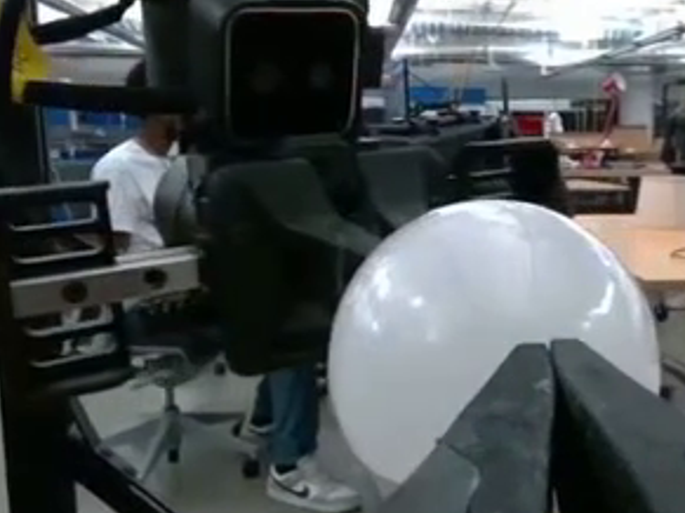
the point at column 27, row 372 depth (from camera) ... 21.2 cm
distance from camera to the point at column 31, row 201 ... 20.5 cm
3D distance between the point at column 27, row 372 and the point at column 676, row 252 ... 218.6 cm
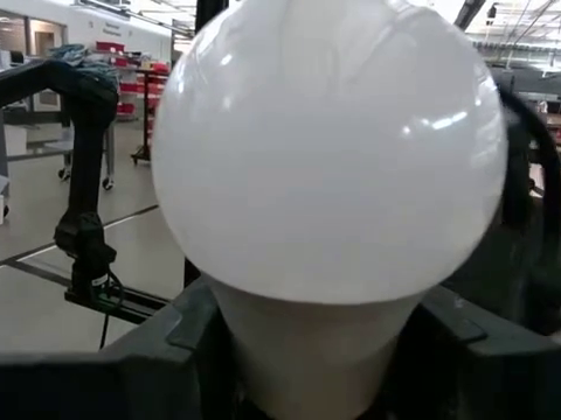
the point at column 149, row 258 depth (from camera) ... 230.6 cm
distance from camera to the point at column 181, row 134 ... 6.1 cm
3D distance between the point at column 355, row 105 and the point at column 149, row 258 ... 241.7 cm
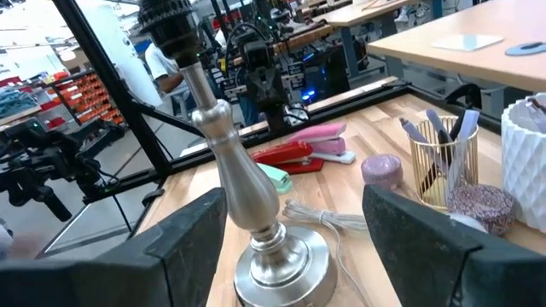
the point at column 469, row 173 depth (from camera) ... 33.8 cm
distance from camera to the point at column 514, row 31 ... 65.6 cm
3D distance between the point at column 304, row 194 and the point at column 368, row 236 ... 16.0 cm
